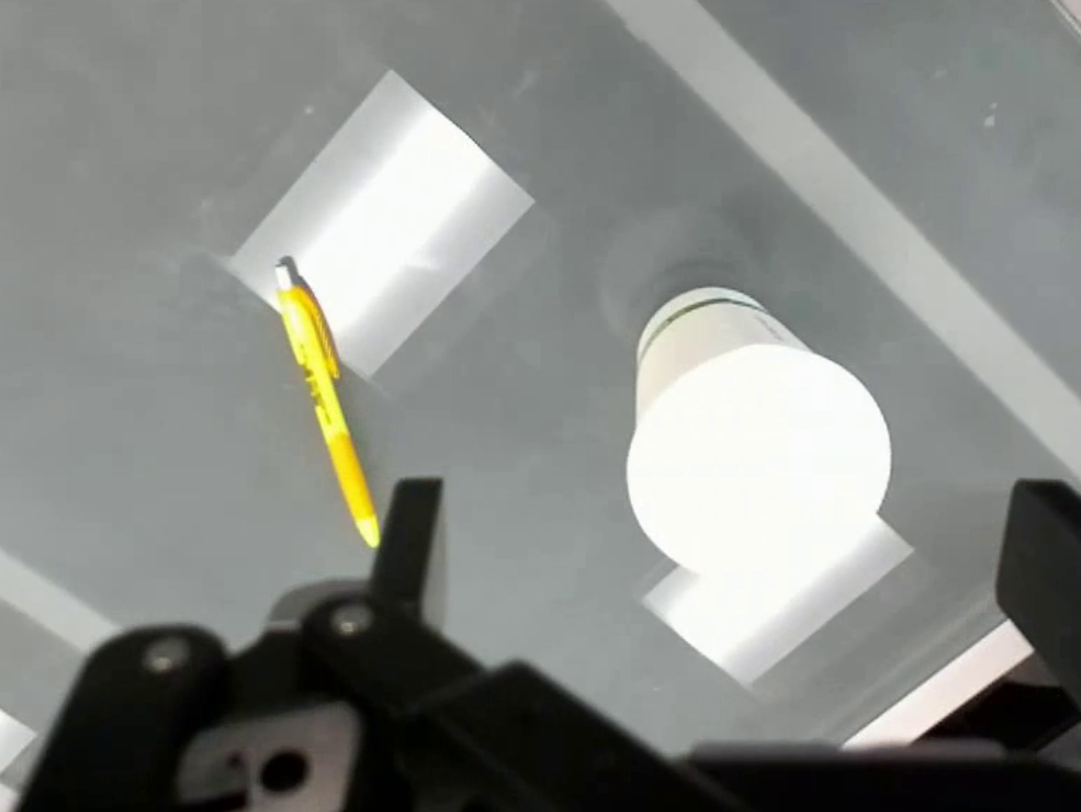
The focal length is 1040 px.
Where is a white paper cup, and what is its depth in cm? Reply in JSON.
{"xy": [759, 463], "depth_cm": 35.5}
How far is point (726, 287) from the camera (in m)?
0.44
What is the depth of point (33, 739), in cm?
54.4
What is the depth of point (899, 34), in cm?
40.0
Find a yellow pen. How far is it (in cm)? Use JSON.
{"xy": [308, 329], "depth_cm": 44.1}
